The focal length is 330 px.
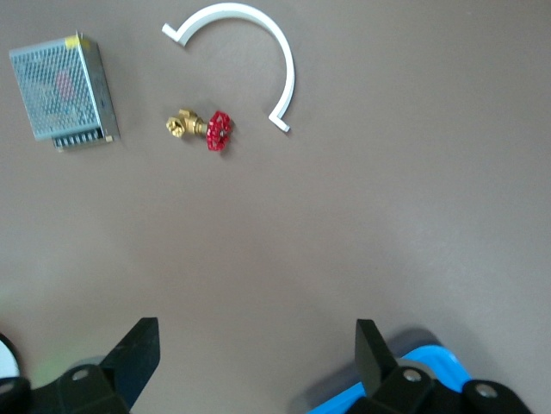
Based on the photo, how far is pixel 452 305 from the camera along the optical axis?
1.537 ft

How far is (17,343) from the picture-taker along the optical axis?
0.56m

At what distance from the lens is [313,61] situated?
0.42 m

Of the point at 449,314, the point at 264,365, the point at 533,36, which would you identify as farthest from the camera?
the point at 264,365

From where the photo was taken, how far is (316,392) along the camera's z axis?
51.8cm

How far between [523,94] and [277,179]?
322 millimetres

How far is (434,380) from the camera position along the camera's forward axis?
0.348ft

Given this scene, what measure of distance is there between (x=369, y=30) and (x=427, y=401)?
425mm

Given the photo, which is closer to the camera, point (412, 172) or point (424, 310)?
point (412, 172)

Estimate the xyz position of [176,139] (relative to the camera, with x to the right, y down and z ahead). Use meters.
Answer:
(-0.141, -0.099, 0.461)

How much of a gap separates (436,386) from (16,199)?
60.6 centimetres

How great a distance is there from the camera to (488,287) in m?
0.46

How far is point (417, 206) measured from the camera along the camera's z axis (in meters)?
0.45

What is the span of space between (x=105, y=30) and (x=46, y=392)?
478mm

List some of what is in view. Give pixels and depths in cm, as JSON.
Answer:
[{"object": "metal power supply", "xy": [65, 91], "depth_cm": 43.0}, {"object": "red-handled brass valve", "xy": [199, 130], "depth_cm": 43.0}]

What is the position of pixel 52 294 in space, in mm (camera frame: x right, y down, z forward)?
(-364, 135, 532)

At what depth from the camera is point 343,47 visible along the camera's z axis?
416mm

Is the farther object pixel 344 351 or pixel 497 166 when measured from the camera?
pixel 344 351
